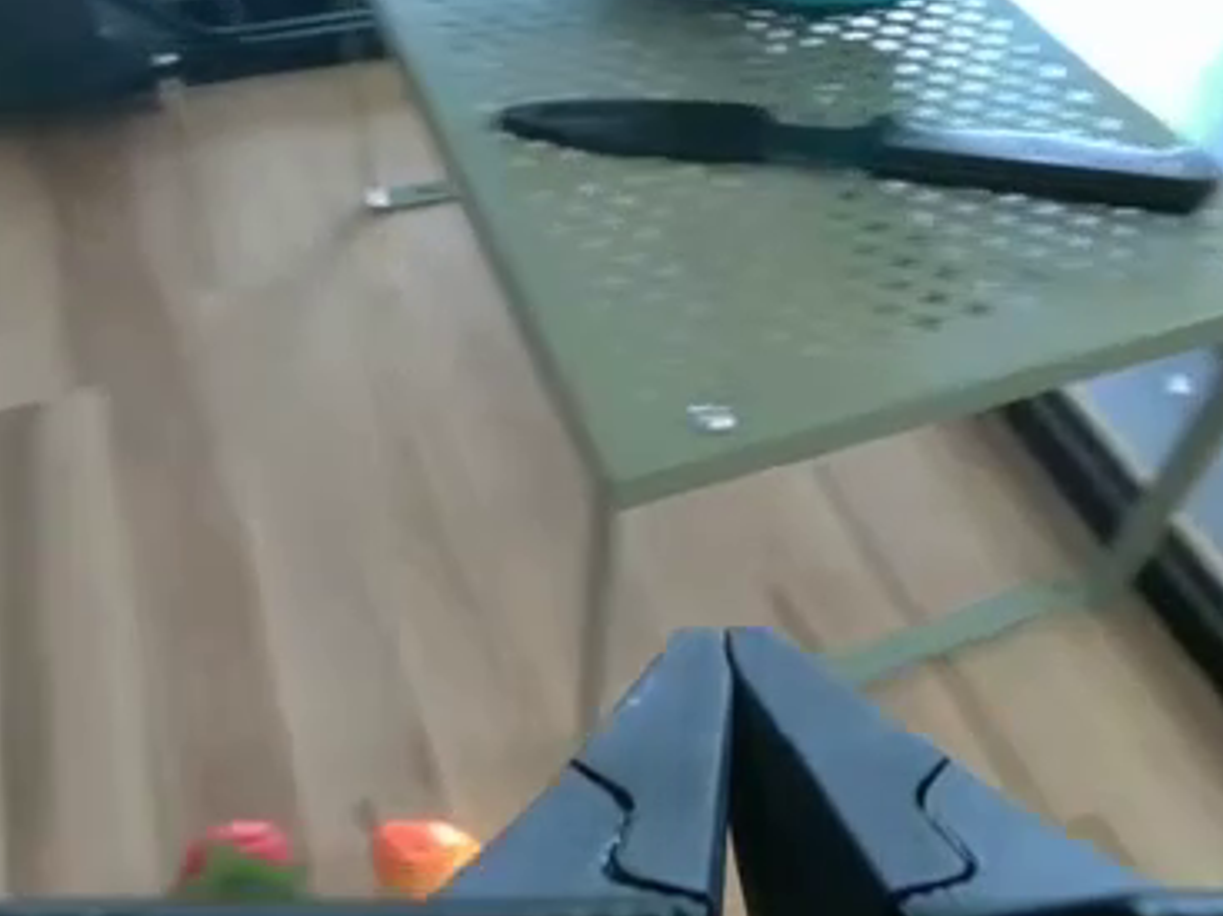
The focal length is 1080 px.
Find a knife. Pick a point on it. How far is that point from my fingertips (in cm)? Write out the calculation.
Where the fingertips would meet: at (739, 661), depth ≈ 10.9 cm
Knife: at (704, 131), depth ≈ 32.5 cm
Forward = object depth - fingertip depth = 32.5 - 10.9 = 21.6 cm
Right of the fingertips ≈ 1.1 cm
Down from the fingertips ≈ -12.3 cm
Straight-line distance = sqrt(forward^2 + right^2 + down^2) = sqrt(21.6^2 + 1.1^2 + (-12.3)^2) = 24.9 cm
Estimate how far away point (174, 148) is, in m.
0.554
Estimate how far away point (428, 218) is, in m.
0.533
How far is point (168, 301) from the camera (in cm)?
48.3
